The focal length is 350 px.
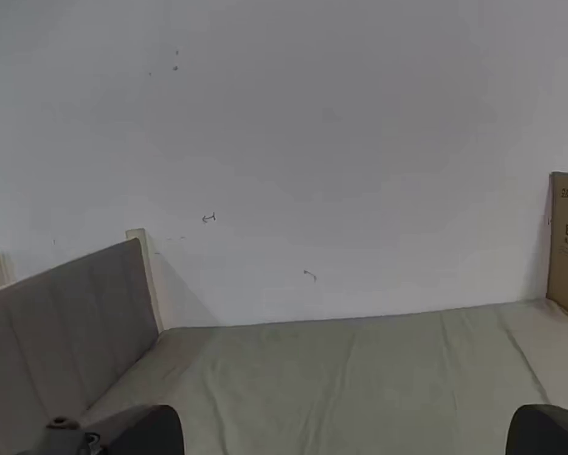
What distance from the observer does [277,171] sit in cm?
113.6

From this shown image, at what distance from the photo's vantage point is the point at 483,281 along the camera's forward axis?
110.0 centimetres

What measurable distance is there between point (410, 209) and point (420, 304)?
344mm

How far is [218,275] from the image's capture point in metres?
1.21

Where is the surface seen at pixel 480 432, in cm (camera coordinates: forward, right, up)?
(49.7, 35.8, -38.6)

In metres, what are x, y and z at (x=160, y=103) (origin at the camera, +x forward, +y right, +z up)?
(1.151, -0.449, 0.439)

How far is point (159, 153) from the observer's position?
1.17 metres

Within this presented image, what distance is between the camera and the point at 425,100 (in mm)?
1046

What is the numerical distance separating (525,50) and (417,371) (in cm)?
118.6

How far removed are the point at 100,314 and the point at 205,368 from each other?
0.33 meters

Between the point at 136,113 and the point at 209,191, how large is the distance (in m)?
0.41

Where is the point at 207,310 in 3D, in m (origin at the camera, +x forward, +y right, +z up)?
(1.228, -0.284, -0.297)

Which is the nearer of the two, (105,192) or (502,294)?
(502,294)

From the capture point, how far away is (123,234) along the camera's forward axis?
1.23 m

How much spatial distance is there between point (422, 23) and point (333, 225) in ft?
2.57

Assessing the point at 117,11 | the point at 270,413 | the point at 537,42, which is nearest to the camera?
the point at 270,413

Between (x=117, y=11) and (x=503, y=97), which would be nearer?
(x=503, y=97)

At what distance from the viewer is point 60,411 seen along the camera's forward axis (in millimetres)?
628

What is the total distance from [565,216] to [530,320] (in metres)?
0.41

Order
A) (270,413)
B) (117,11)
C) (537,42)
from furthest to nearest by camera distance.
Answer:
(117,11), (537,42), (270,413)

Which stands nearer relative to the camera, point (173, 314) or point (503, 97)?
point (503, 97)

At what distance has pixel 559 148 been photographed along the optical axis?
98.9 centimetres

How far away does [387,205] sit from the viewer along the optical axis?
3.638 feet
